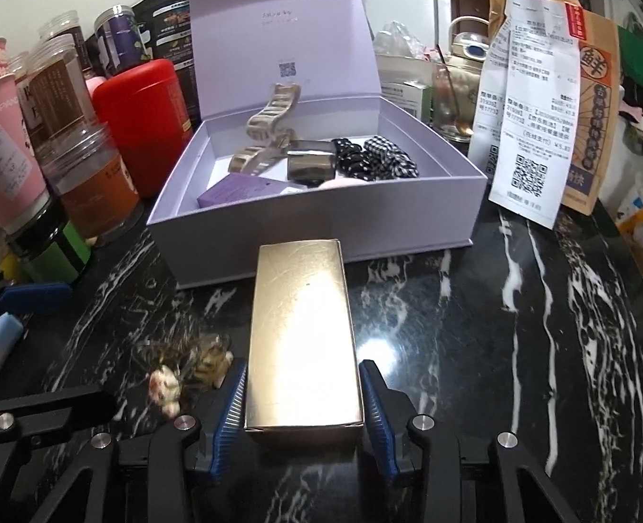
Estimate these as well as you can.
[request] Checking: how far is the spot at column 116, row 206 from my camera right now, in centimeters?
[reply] 23.4 centimeters.
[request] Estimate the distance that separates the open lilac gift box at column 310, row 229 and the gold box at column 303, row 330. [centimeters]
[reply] 7.4 centimeters.
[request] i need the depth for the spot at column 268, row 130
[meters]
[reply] 0.278 meters.
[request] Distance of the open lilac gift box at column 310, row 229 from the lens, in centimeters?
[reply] 17.6 centimeters.
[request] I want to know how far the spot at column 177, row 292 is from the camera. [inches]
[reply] 7.5 inches.
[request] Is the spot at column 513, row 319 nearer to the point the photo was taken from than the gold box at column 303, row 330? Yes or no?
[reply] No.
